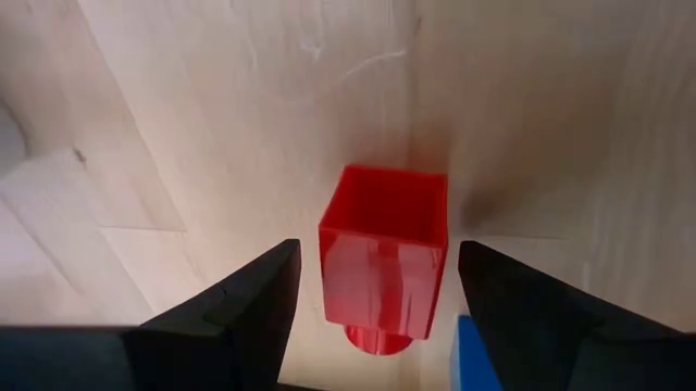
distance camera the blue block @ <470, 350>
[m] 0.125 m
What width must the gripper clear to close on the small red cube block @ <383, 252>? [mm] 30 mm
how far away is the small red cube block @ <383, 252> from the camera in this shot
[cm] 8.3 cm
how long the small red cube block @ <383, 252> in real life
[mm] 55 mm
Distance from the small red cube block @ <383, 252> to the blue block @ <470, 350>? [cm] 6.9 cm
